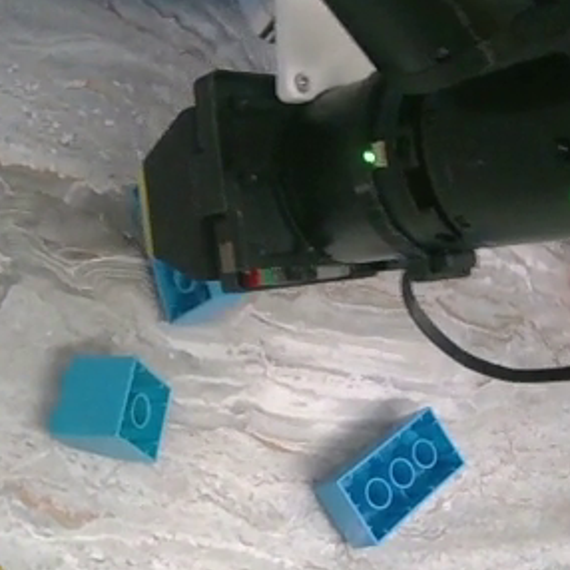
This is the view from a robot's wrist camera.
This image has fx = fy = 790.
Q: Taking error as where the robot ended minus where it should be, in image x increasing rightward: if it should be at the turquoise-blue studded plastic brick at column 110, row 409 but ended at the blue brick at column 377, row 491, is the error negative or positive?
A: Positive.
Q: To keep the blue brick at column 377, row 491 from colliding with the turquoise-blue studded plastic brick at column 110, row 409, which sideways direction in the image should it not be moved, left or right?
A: Left.
